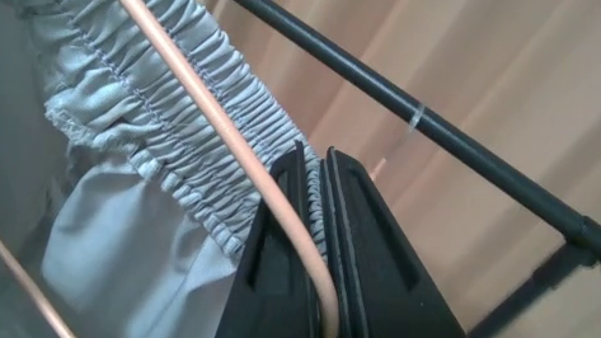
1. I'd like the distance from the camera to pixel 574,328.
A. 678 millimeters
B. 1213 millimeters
A
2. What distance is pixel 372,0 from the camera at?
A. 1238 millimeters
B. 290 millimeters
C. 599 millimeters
C
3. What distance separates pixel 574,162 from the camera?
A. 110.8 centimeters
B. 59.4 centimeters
B
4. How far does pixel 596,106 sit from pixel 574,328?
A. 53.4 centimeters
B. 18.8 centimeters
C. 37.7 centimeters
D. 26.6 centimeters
C
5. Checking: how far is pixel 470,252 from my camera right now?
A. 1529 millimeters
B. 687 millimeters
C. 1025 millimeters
B
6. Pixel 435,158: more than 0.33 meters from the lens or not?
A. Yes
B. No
A
